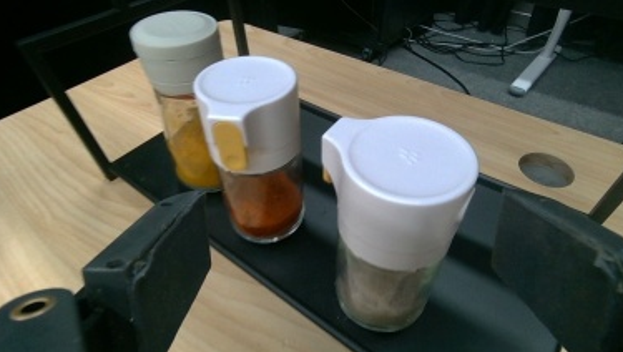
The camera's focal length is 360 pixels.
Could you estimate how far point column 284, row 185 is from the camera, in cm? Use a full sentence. In camera coordinates, point column 284, row 185 has a depth of 24.2 cm.
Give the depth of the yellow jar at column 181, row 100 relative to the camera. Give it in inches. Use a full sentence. The distance from the camera to the yellow jar at column 181, row 100 is 10.1 in.
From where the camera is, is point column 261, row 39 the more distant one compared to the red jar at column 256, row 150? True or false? true
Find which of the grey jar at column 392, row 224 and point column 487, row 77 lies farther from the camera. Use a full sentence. Given the grey jar at column 392, row 224 and point column 487, row 77, the farther one from the lens is point column 487, row 77.
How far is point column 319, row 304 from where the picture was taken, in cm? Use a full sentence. Point column 319, row 304 appears at a camera distance of 24.8 cm.
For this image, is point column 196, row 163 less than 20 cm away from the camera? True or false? false
